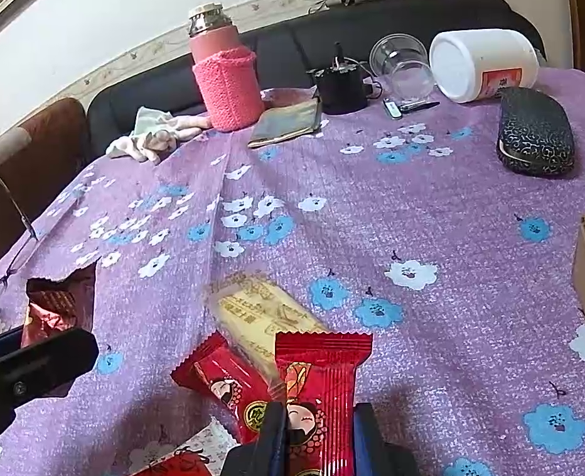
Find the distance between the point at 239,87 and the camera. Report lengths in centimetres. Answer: 49.3 centimetres
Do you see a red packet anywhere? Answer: yes
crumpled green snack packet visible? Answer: no
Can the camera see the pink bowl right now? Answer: no
